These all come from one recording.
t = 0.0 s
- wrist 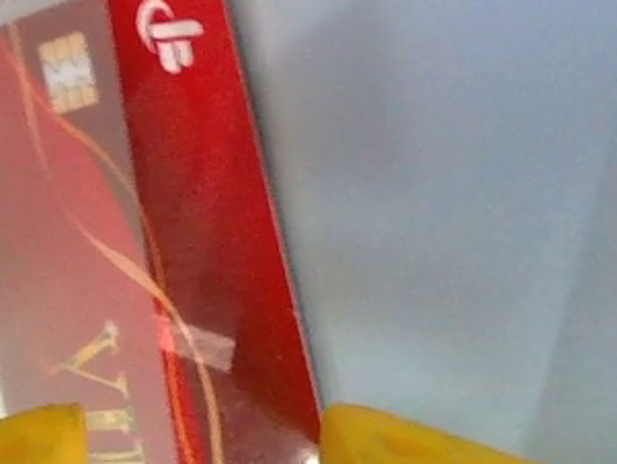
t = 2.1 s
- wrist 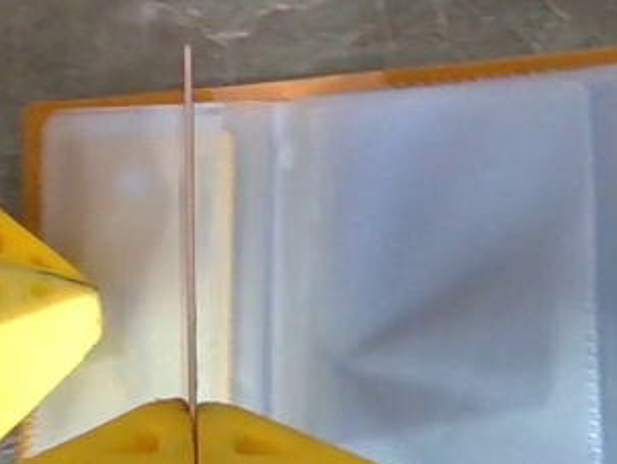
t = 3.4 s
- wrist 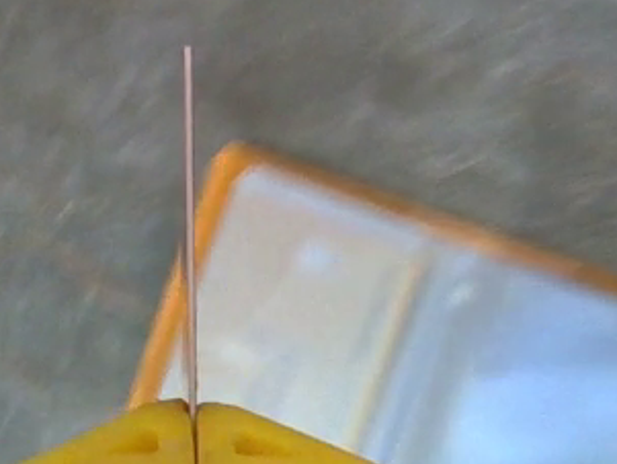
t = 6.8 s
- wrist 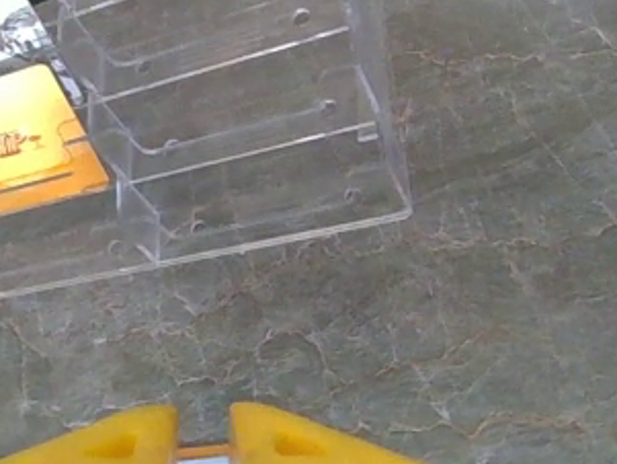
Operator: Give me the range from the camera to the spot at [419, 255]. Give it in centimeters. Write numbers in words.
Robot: twenty-eight centimetres
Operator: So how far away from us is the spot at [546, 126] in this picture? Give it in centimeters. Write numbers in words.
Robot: twenty-eight centimetres
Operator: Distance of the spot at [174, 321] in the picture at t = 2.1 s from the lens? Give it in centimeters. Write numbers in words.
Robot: eighteen centimetres
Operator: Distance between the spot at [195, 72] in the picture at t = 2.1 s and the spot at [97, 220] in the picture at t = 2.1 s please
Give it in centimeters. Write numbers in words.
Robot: four centimetres
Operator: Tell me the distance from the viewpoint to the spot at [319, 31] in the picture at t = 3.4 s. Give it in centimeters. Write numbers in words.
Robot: twenty-four centimetres
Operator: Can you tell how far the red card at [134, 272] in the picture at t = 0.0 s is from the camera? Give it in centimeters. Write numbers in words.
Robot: twelve centimetres
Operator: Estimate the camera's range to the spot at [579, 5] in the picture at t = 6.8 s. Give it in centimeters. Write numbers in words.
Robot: twenty-nine centimetres
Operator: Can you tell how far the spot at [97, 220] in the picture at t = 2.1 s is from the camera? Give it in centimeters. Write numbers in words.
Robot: twenty centimetres
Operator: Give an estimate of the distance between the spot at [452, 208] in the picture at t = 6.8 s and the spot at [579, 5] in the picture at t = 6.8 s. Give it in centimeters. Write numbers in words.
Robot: nine centimetres
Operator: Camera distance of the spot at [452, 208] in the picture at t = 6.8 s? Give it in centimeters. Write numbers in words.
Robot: twenty-eight centimetres
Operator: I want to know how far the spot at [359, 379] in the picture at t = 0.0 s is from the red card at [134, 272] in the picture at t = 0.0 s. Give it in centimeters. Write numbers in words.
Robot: four centimetres
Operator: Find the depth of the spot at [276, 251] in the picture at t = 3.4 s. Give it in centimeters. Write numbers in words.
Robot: twenty-three centimetres
